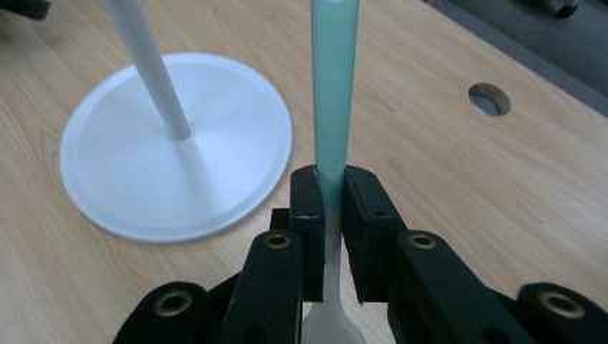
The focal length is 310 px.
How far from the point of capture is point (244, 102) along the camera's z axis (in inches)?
12.36

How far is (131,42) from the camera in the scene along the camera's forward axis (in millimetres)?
186

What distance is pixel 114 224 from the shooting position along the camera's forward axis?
0.249 meters

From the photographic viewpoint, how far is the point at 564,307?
0.184 ft

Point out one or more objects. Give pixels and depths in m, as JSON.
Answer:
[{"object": "handle", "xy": [333, 86], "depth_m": 0.081}]

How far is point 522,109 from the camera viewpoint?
352mm

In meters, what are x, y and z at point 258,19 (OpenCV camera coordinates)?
(-0.054, -0.190, 0.384)

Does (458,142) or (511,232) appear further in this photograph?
(458,142)

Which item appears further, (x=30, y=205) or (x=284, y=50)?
(x=284, y=50)

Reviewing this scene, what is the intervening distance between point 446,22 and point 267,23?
0.237m

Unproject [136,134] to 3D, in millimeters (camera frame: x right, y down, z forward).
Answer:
(-154, -36, 287)

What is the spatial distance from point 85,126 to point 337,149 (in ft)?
0.953

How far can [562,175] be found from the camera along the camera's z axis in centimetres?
31.6

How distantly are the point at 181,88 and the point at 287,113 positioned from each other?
0.112 meters

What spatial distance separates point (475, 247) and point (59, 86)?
0.429 m

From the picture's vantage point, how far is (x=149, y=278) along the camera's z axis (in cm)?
24.0

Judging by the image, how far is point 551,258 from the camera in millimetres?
275
